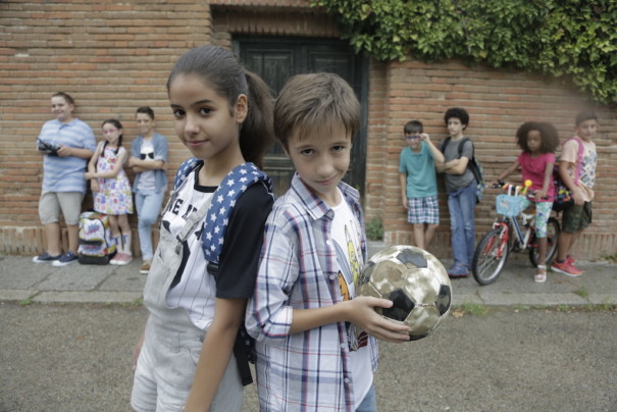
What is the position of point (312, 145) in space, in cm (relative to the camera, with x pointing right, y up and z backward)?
(1, 20, -149)

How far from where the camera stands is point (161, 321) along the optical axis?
1.58 meters

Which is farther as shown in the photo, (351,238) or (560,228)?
(560,228)

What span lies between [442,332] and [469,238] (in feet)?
6.57

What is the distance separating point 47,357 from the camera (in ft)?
12.7

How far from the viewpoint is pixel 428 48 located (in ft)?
19.9

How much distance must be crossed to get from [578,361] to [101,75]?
21.3 ft

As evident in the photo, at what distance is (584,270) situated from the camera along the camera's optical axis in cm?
630

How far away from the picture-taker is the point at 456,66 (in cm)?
634

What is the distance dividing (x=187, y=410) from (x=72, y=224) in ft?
18.6

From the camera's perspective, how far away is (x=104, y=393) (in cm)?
336

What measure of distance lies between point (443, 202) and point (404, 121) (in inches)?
50.4

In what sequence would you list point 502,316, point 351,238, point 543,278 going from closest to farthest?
point 351,238 → point 502,316 → point 543,278

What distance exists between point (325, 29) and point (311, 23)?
0.71 feet

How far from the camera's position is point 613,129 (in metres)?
6.50

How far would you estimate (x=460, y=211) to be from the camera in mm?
6082

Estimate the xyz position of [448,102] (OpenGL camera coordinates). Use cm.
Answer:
(194, 144, -639)

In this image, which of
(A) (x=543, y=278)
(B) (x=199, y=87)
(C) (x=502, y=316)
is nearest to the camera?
(B) (x=199, y=87)

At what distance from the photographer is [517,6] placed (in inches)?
231

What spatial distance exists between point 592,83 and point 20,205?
8108 mm

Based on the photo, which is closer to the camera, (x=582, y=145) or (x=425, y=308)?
(x=425, y=308)

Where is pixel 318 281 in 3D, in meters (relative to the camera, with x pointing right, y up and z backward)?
(0.03, -0.25, -1.50)

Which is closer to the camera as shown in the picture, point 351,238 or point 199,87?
point 199,87
